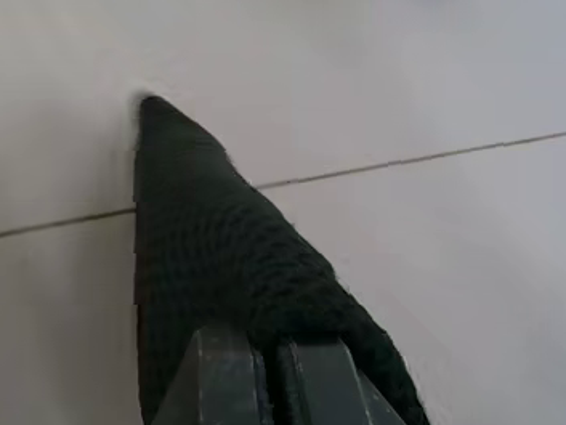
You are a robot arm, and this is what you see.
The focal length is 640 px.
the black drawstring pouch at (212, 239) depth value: 113 mm
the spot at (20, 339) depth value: 167 mm
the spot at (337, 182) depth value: 275 mm
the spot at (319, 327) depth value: 82 mm
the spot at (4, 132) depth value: 200 mm
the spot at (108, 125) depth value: 224 mm
